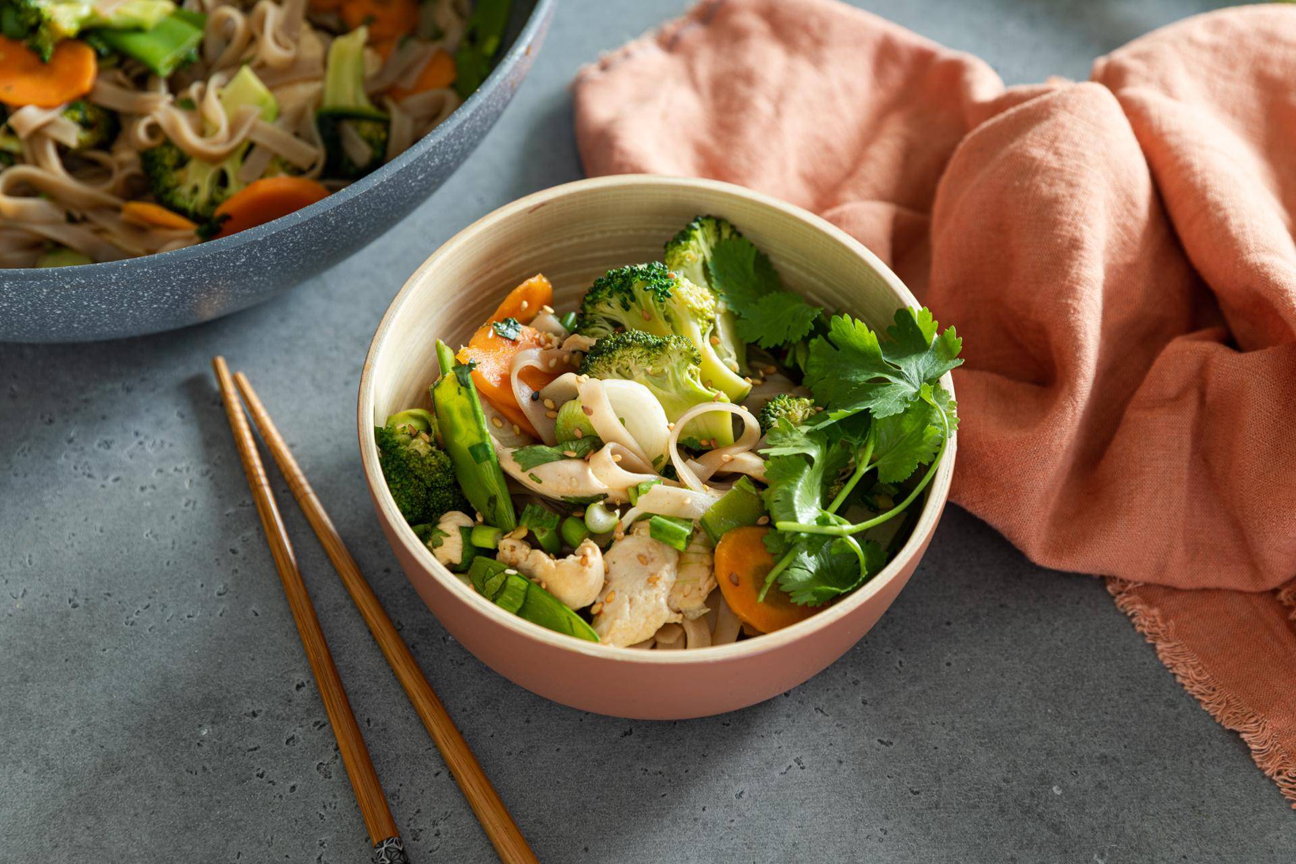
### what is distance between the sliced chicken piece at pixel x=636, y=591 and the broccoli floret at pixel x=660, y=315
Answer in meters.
about 0.078 meters

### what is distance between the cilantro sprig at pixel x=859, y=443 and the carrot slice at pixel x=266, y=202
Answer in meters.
about 0.196 meters

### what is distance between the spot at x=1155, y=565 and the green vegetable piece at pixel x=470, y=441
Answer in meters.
about 0.192 meters

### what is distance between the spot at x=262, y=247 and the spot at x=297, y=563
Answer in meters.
about 0.089 meters

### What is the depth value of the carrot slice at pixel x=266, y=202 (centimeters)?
about 45.1 centimeters

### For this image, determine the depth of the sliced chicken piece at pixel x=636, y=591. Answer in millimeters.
about 366 millimeters

